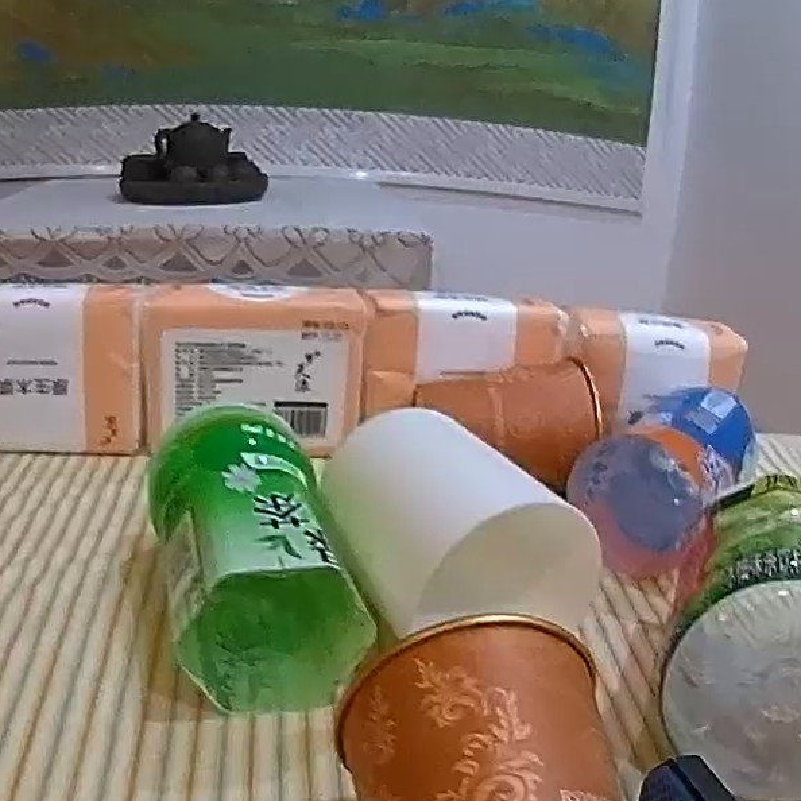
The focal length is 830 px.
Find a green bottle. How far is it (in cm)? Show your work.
Location: (269, 614)
Opposite edges: (169, 595), (327, 533)
Size in pixels = sqrt((327 - 169)^2 + (595 - 533)^2) = 170 px
Actual size ≈ 5.3 cm
Depth = focal length * actual size / size in pixels = 830 * 5.3 / 170 = 25.9 cm
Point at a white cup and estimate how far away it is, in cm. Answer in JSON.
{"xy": [441, 529], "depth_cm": 25.3}
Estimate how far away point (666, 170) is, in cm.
164.7
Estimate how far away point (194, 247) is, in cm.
104.5
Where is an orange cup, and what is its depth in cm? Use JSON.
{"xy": [471, 730], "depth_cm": 17.6}
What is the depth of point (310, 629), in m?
0.25
